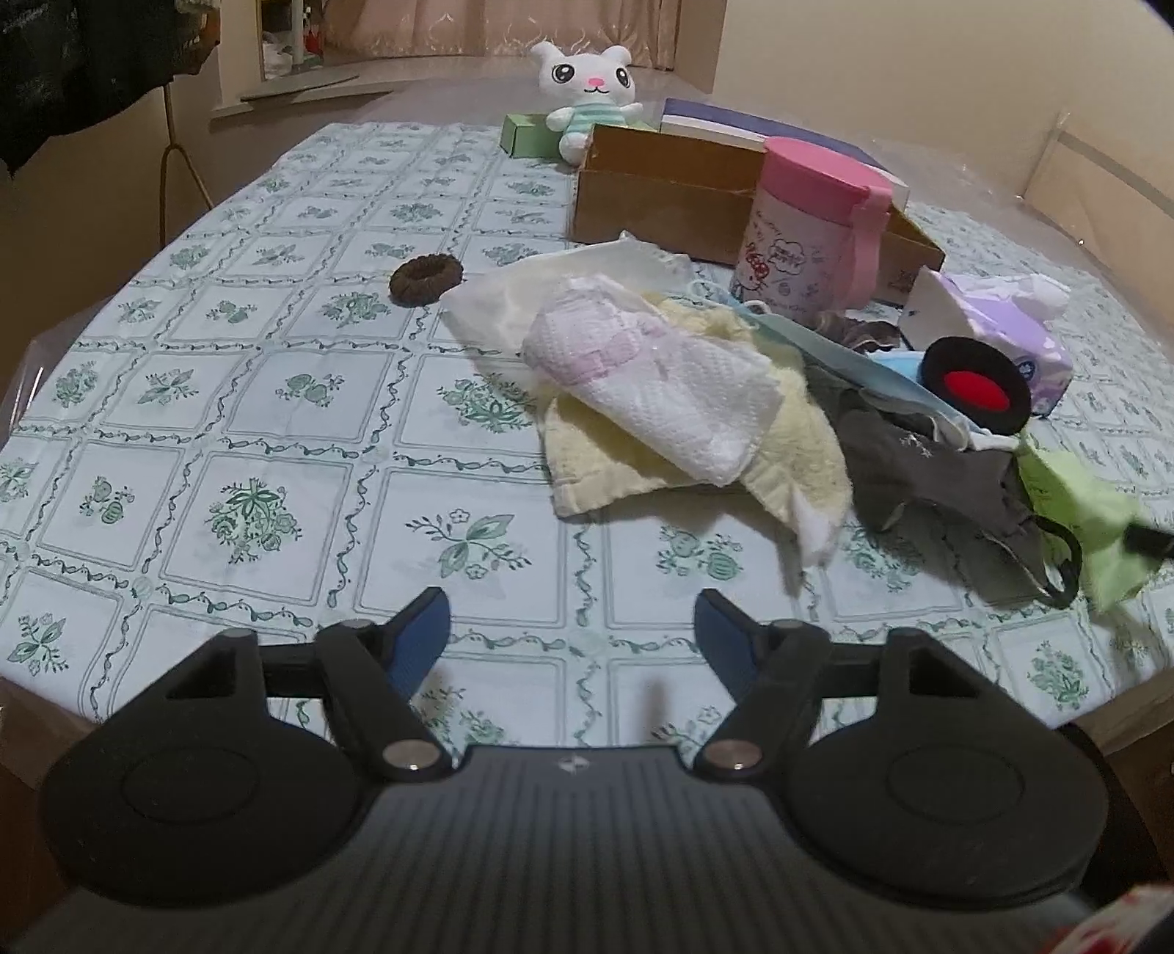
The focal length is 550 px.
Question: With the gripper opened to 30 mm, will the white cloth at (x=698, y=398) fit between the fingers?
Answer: no

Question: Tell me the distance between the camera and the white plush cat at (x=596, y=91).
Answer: 537 mm

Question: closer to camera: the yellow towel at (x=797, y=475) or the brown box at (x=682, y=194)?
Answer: the yellow towel

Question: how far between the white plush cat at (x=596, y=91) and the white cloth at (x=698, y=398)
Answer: 518 mm

